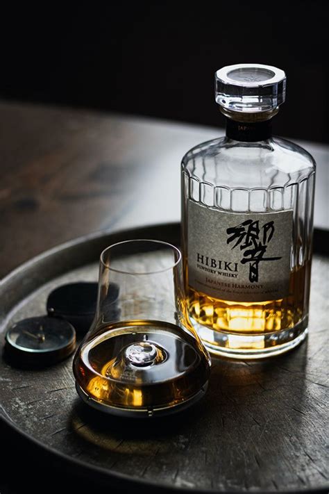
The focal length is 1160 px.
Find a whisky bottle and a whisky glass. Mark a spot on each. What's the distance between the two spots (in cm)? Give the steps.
Whisky bottle: pixel (248, 222), depth ≈ 84.7 cm
Whisky glass: pixel (141, 335), depth ≈ 85.1 cm
Gap across the image ≈ 11.4 cm
Depth gap = 85.1 - 84.7 = 0.4 cm
Total distance = sqrt(gap across the image^2 + depth gap^2) = sqrt(11.4^2 + 0.4^2) = 11.4 cm
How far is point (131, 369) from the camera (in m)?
0.815
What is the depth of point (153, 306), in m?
0.865
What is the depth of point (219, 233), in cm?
86.0
